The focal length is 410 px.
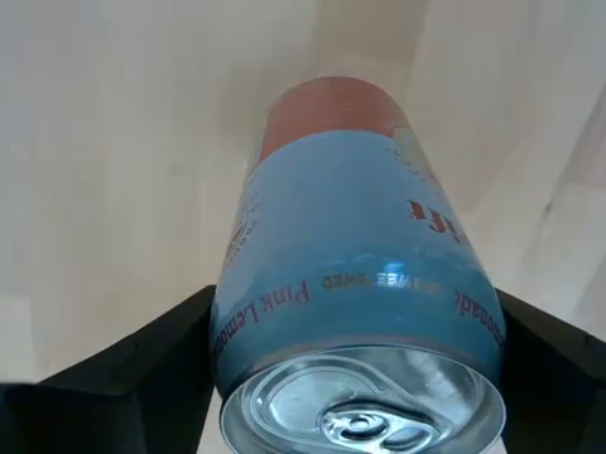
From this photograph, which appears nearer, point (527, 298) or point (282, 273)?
point (282, 273)

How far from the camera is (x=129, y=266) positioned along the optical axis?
0.23 metres

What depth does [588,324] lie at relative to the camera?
26.7 cm

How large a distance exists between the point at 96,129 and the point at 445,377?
0.637 ft

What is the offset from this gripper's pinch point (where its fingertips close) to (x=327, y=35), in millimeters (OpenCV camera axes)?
(3, -107, 76)

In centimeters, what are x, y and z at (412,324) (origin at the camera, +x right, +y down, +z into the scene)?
(1.8, 1.6, 6.8)

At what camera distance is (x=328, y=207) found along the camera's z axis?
0.277 ft

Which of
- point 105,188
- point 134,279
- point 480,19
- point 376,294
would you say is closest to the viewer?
point 376,294

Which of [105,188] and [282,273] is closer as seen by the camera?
[282,273]

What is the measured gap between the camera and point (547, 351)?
0.07 metres

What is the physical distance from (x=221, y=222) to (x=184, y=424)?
15.7 cm

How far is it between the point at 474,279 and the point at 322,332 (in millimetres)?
32

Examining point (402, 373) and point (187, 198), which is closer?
point (402, 373)

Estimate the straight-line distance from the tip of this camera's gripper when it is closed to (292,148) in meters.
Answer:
0.04

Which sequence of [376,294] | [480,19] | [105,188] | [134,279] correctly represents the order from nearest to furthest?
[376,294] < [480,19] < [105,188] < [134,279]

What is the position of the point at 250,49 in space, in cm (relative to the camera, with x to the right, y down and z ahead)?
(-2.4, -8.1, 18.6)

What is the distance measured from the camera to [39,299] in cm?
24.1

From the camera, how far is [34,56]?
18.4 cm

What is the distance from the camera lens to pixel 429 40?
188mm

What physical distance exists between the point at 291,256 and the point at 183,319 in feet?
0.09

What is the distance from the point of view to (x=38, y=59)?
185 mm

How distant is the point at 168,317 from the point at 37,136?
16.8 cm

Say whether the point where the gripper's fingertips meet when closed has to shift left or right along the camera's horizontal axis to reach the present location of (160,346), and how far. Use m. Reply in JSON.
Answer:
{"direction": "left", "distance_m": 0.033}

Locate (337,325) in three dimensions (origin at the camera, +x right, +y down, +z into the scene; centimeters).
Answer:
(0.6, 1.6, 6.7)

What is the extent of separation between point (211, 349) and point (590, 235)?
0.24m

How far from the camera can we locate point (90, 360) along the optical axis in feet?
0.22

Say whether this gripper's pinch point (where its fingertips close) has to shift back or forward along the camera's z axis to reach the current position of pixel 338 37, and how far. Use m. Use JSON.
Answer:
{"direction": "forward", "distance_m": 0.076}
